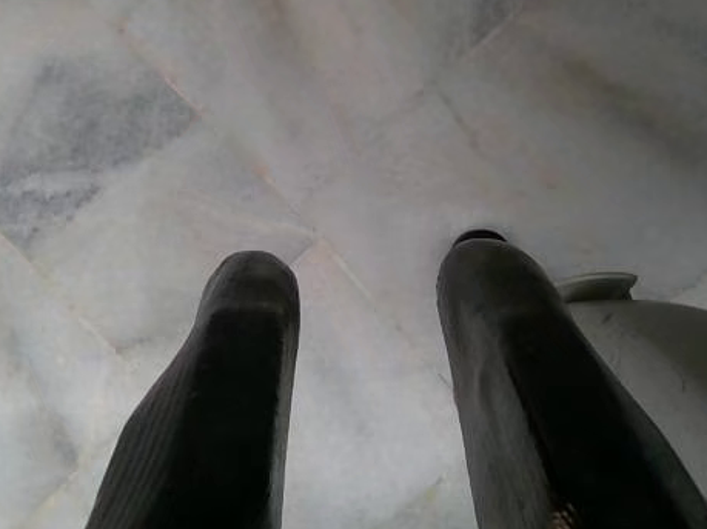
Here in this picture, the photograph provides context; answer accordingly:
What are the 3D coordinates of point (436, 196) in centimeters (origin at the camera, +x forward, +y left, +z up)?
(63.5, -8.3, 7.0)

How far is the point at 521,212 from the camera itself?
63.1 centimetres

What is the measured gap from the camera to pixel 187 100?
0.64 m

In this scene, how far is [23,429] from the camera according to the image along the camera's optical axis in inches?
27.17

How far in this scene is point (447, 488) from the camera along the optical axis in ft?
2.17

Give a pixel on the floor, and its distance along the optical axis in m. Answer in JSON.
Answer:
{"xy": [62, 100], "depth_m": 0.652}

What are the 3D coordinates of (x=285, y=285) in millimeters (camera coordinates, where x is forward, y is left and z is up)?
(98, 11, -3)

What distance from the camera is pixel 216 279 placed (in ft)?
0.33

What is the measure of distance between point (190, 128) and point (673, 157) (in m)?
0.49

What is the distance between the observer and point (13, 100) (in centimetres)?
65.6

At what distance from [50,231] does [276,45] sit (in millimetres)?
316

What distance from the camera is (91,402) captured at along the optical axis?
681mm

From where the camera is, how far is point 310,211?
64.5 centimetres

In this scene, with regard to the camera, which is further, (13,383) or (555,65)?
(13,383)

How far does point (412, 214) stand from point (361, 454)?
25.5 cm

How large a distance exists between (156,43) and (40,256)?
262mm
